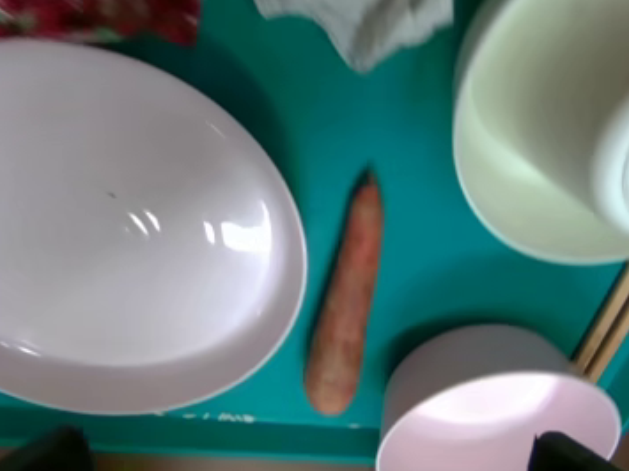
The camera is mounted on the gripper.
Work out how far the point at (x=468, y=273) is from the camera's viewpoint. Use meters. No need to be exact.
0.28 meters
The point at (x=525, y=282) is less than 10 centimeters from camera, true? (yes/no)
no
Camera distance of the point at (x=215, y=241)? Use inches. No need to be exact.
10 inches
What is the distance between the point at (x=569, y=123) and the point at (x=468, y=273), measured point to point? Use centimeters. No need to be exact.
13 centimeters
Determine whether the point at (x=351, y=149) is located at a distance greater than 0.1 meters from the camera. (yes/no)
yes
